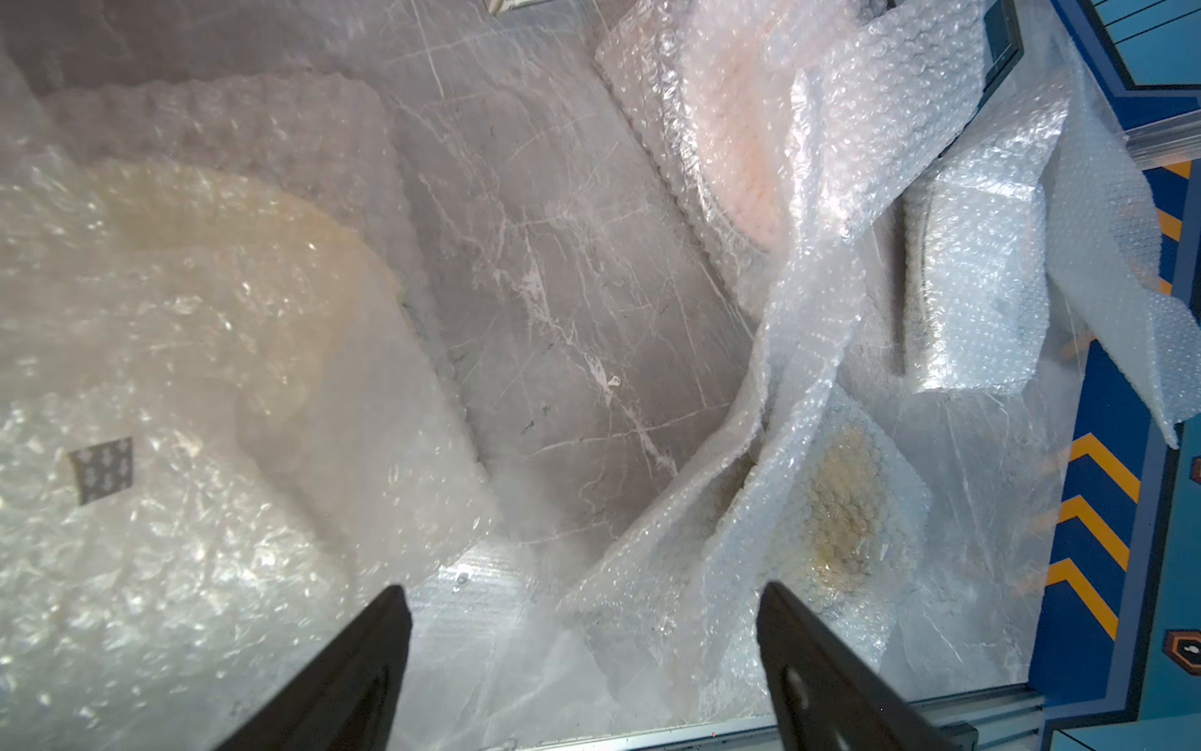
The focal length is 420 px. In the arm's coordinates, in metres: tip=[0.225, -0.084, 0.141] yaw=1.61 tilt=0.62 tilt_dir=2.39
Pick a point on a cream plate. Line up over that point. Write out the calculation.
Cream plate: pixel (213, 273)
Going straight down, the gripper lands at: (470, 467)
Error right in the image ≈ -0.081 m
Error up in the image ≈ 0.074 m
Image right, in the arm's axes = (cos(yaw), sin(yaw)) = (cos(1.61), sin(1.61)) = (-0.039, 0.999)
Image up, in the arm's axes = (-sin(yaw), cos(yaw)) = (-0.999, -0.039)
Move = error right × image right + error up × image up = -0.081 × (-0.039, 0.999) + 0.074 × (-0.999, -0.039) = (-0.071, -0.084) m
New position = tip + move = (0.225, -0.084) + (-0.071, -0.084) = (0.154, -0.168) m
Length of the move = √((-0.071)² + (-0.084)²) = 0.110 m
Lined up before moving (within 0.02 m)? 0.110 ≥ 0.02, so no
